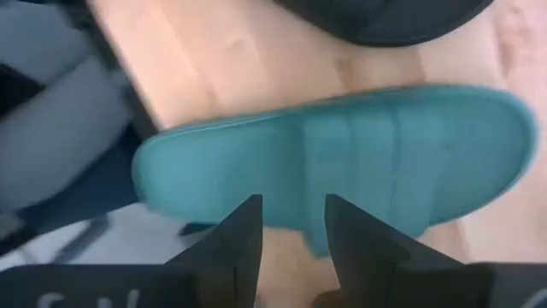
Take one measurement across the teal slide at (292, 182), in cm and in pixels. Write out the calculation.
Real size ≈ 27.9 cm
Edges: (153, 209), (537, 136)
Size in pixels = √((537 - 153)² + (209 - 136)²) = 391 px
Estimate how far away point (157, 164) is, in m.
0.228
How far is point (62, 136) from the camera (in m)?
0.264
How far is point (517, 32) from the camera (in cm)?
16.4
